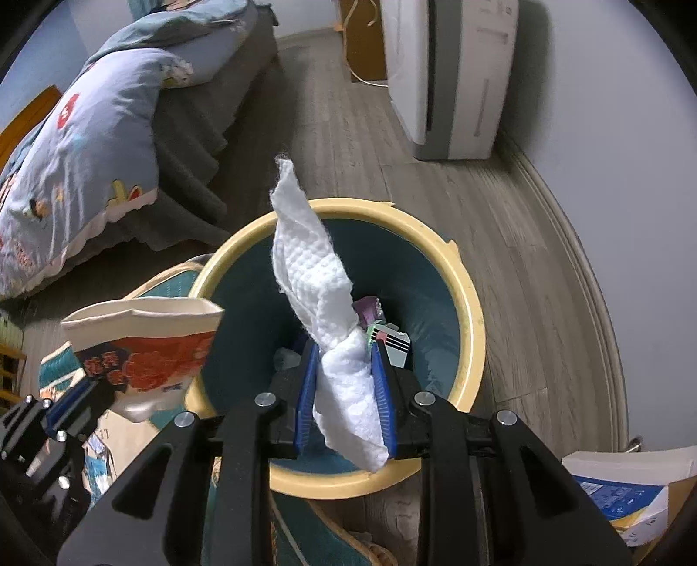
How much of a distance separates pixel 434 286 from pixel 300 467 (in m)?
0.194

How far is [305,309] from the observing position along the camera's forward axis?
118 mm

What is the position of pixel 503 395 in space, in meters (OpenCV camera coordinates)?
(0.275, 0.192, 0.377)

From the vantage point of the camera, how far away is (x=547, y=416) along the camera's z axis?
13.40 inches

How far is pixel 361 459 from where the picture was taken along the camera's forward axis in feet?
0.329

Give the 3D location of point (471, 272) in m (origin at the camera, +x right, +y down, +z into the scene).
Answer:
(0.249, -0.026, 0.489)

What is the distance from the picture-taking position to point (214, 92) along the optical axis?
52.8cm

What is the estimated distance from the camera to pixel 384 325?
0.362 metres

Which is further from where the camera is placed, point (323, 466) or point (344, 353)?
point (323, 466)

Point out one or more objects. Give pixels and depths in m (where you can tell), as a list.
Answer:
- wooden floor (357,148): 0.695 m
- yellow-rimmed bin (475,314): 0.186 m
- bed (87,144)
- white quilted paper towel (314,279): 0.112 m
- white appliance (462,79): 0.416 m

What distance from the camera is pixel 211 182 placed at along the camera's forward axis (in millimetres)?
724

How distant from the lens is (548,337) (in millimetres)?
404

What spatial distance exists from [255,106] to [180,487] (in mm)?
1290

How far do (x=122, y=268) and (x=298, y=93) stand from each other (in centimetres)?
99.3

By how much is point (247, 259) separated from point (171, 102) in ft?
1.428

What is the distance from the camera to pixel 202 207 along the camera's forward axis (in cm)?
46.8

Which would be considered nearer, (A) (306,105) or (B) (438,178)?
(B) (438,178)

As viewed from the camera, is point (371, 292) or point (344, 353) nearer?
point (344, 353)
